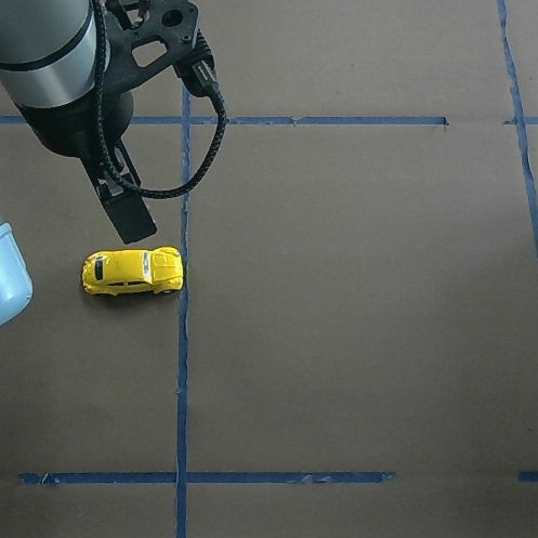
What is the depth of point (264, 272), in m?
0.83
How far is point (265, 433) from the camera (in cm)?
77.0
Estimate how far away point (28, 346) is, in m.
0.80
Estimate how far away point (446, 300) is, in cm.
82.3
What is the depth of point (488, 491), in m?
0.76
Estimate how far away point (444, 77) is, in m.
0.93
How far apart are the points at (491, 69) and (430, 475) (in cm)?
48.8
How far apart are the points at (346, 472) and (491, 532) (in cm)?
14.9
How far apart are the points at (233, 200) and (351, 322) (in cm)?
18.7
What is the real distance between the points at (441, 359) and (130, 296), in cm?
33.7
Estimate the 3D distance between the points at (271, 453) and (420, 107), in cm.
43.8
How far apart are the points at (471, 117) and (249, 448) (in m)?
0.46
